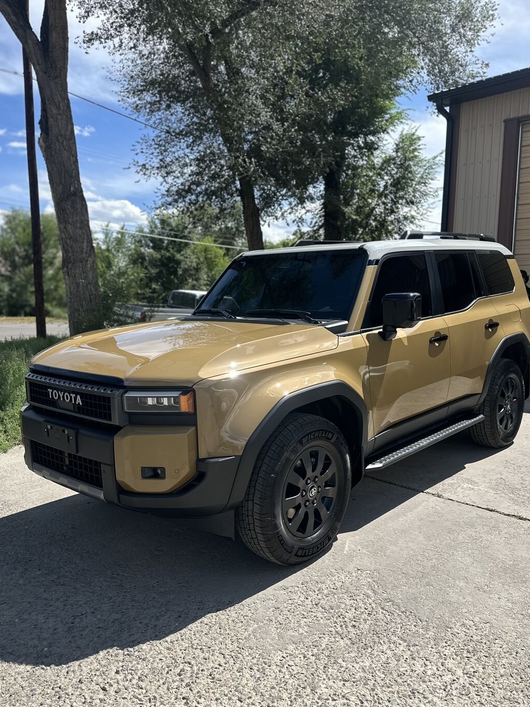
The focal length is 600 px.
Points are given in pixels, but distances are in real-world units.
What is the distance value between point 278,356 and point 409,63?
1633 centimetres

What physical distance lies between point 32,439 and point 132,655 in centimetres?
150

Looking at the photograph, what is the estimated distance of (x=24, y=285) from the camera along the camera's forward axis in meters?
39.7

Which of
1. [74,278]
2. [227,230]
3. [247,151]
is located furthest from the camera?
[227,230]

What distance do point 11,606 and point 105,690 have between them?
0.93m

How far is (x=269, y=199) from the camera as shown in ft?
55.0

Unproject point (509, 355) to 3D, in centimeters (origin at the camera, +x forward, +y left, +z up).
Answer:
(562, -233, -2)

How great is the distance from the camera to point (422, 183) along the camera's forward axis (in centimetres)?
2131

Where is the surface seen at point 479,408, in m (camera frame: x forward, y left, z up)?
(5.23, -1.91, -0.48)

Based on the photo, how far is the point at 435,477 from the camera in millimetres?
4935

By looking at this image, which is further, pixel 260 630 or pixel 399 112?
pixel 399 112

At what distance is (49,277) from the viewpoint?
137ft

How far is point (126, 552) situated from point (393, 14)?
1607 cm

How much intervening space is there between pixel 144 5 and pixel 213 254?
39149 millimetres

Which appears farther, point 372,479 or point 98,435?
point 372,479

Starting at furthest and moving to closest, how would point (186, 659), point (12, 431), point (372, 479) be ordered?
point (12, 431) > point (372, 479) > point (186, 659)

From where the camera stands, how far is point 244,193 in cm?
1528

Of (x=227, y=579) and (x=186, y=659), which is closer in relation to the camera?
(x=186, y=659)

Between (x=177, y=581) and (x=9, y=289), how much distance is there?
40.1 meters

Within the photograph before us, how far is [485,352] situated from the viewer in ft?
16.5

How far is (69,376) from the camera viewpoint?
340 cm

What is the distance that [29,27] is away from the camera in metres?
10.3

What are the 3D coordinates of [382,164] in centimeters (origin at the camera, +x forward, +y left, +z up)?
(2098, -412, 664)
